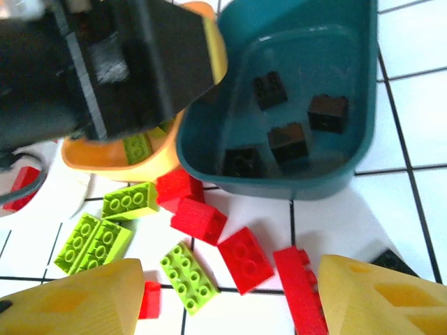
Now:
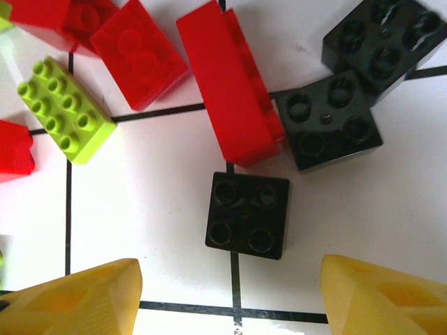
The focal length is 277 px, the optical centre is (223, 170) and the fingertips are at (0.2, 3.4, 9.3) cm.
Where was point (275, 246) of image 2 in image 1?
out of view
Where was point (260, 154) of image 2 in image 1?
out of view
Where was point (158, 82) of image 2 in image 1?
[257, 281]
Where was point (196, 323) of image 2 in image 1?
out of view
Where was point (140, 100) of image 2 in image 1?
[246, 291]
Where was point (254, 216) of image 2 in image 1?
out of view
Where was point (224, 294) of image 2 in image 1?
out of view
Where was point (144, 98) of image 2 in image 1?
[249, 290]
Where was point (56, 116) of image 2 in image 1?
[184, 282]
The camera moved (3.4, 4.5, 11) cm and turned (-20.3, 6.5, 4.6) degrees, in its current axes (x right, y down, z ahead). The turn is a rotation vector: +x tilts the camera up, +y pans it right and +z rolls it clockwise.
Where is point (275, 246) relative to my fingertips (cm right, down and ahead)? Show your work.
Match in image 1: out of view, so can't triangulate
Estimated depth ~ 10.4 cm
Right of the camera = (x - centre x) * depth / focal length = (275 - 223) * 10.4 / 277 = 2.0 cm
Down from the camera = (y - centre y) * depth / focal length = (246 - 170) * 10.4 / 277 = 2.9 cm
Offset = (right, down, depth) - fingertips = (2.0, 2.9, 10.4) - (0.2, 3.4, 9.3) = (1.8, -0.5, 1.1) cm
Between the fingers? maybe
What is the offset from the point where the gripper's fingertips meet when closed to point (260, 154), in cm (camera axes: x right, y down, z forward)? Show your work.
Match in image 1: out of view, so can't triangulate
Estimated depth ~ 11.1 cm
Right of the camera = (x - centre x) * depth / focal length = (260 - 223) * 11.1 / 277 = 1.5 cm
Down from the camera = (y - centre y) * depth / focal length = (154 - 170) * 11.1 / 277 = -0.6 cm
Offset = (right, down, depth) - fingertips = (1.5, -0.6, 11.1) - (0.2, 3.4, 9.3) = (1.3, -4.0, 1.8) cm
Between the fingers? no
